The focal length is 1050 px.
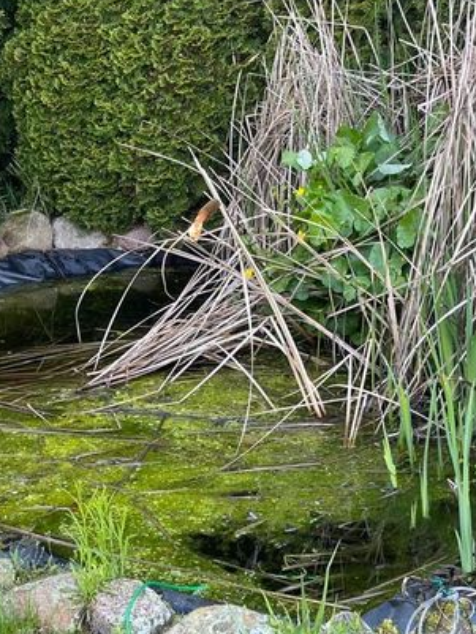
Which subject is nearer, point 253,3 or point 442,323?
point 442,323

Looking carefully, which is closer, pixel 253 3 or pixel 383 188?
pixel 383 188

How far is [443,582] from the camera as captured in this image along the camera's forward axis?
2047mm

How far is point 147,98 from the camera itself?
4.44 metres

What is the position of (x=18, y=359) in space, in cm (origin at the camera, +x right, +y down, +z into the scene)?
(-73, 14, 349)

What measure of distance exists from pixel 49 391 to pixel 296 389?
75 cm

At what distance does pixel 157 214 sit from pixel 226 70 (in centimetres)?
68

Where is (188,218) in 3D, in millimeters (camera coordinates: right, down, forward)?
(-216, -425, 4620)

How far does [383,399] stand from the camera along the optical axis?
8.59ft

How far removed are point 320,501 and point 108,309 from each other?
5.71 ft

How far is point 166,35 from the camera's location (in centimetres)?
435

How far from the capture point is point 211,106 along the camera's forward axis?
14.5ft

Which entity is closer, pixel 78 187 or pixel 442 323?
pixel 442 323

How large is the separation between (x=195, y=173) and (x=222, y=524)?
236 cm

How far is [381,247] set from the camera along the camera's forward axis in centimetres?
281

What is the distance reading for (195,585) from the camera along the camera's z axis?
2.07 metres

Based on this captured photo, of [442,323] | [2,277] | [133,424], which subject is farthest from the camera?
[2,277]

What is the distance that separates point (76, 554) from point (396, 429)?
977 millimetres

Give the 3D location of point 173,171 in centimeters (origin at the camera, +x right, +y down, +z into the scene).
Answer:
(-28, -62, 452)

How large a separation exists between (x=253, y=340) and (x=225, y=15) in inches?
71.2

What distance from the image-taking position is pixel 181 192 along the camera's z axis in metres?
4.57

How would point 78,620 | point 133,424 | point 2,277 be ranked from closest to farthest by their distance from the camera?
1. point 78,620
2. point 133,424
3. point 2,277

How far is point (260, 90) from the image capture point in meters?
4.38
